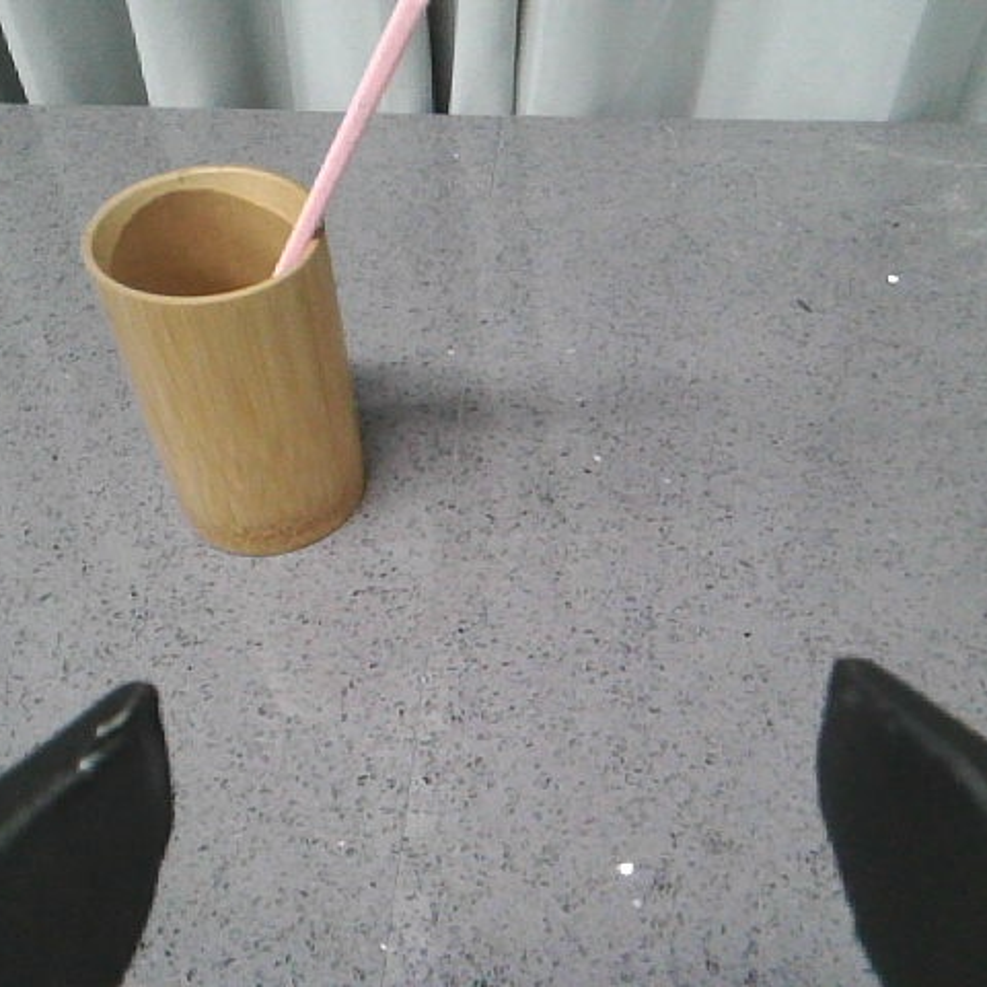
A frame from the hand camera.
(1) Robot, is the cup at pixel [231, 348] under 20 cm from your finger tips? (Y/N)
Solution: N
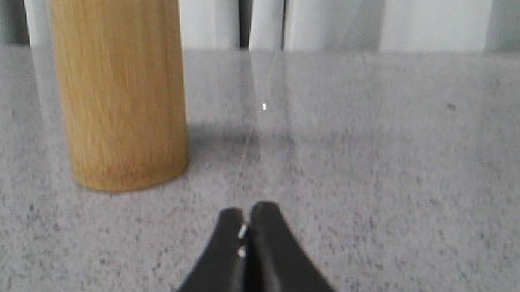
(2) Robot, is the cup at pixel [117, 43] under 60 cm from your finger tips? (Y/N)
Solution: Y
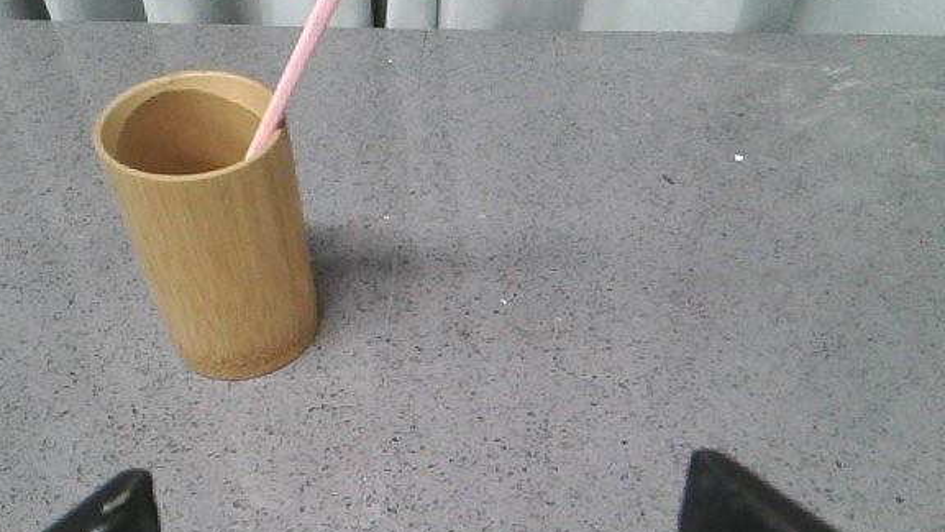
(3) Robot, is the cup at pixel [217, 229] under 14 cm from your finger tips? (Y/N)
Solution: N
